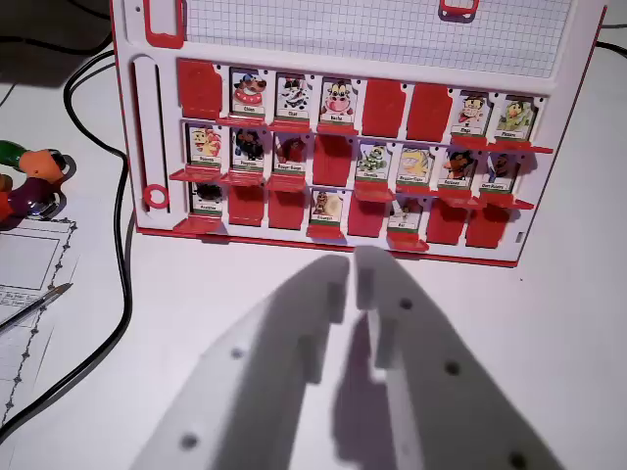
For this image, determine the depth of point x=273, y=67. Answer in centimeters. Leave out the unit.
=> 22.4
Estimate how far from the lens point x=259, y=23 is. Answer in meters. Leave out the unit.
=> 0.217
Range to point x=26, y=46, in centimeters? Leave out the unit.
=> 34.9
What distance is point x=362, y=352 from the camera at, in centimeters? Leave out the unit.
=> 23.8
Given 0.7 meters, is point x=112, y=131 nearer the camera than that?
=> yes
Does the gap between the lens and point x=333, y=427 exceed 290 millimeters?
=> no
